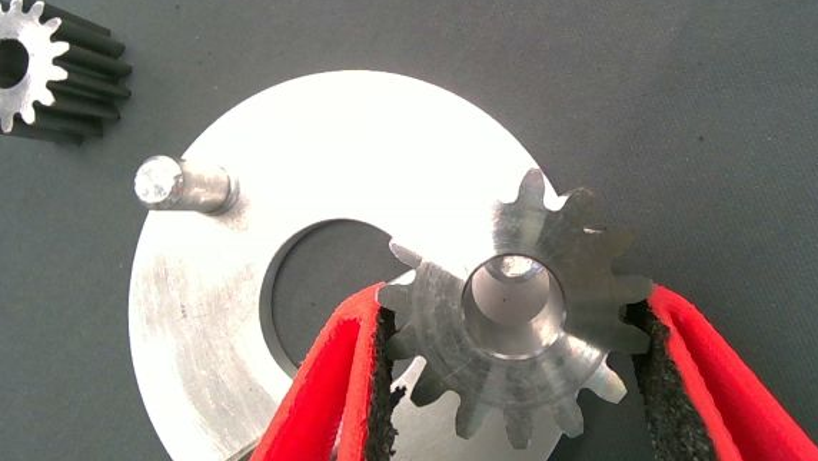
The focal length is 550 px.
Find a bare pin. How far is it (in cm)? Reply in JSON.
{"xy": [178, 182], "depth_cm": 14.0}
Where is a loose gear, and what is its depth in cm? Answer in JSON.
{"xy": [50, 66], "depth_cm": 15.9}
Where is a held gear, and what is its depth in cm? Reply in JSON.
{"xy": [514, 327], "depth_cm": 8.7}
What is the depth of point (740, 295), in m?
0.14
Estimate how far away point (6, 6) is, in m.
0.18
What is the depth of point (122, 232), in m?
0.17
